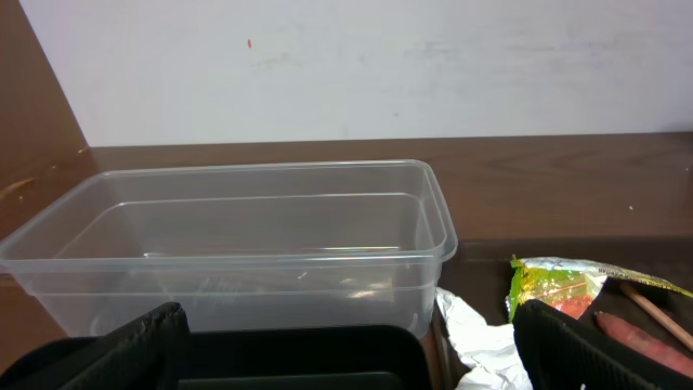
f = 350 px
Give the end-effector-frame move to the white napkin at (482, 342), all three parts. No need to be exact.
right 10 cm, down 13 cm, forward 11 cm
